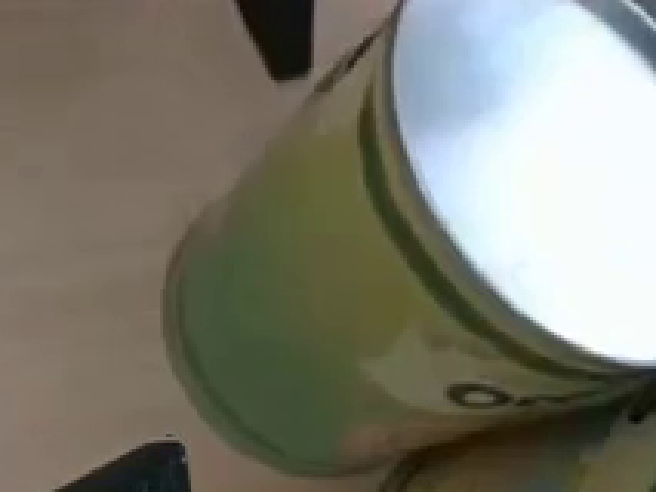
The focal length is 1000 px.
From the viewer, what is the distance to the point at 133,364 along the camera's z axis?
7.89 inches

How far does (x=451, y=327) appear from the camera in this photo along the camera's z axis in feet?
0.446

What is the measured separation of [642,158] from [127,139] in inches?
4.48

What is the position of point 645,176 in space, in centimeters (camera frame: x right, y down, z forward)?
(4.7, -1.0, 14.3)

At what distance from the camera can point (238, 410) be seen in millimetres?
196

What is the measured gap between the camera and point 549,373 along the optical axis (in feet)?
0.444

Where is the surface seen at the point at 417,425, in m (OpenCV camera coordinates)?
(0.016, 0.031, 0.168)

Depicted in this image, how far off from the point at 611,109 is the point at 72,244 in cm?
11.0

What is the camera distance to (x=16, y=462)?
18.5cm

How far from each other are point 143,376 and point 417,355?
74mm

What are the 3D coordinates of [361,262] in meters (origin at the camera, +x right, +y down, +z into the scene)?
(0.005, 0.003, 0.142)

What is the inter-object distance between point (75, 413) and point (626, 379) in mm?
106

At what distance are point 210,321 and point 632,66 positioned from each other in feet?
0.295

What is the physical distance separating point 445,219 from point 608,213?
2.7 centimetres

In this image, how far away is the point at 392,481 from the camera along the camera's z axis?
20.5 centimetres

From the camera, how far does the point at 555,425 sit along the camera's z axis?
164 mm

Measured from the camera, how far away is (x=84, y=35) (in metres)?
0.221

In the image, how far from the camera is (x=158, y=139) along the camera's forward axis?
8.64 inches
